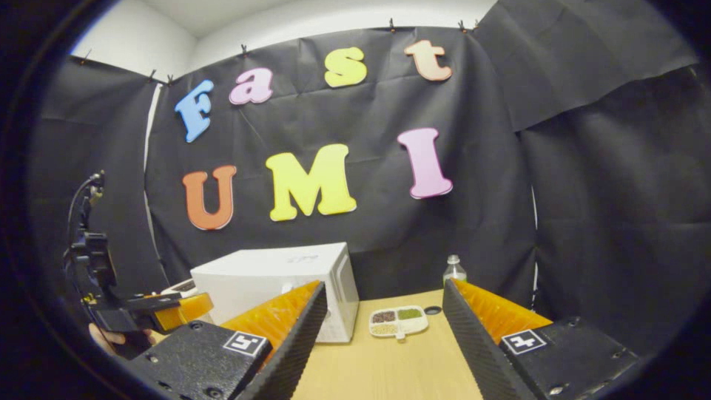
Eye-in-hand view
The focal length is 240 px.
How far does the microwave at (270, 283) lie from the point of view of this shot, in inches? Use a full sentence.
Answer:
Seen from the camera, the microwave at (270, 283) lies at a depth of 20.1 in.
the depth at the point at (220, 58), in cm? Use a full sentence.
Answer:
The point at (220, 58) has a depth from the camera of 88.0 cm.
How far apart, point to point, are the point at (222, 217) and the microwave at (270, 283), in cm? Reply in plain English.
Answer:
Straight-line distance, the point at (222, 217) to the microwave at (270, 283): 57.9 cm.
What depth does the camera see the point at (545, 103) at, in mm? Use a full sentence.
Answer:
The depth of the point at (545, 103) is 560 mm.
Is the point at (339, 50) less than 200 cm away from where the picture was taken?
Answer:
Yes.
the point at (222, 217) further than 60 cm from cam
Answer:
Yes.
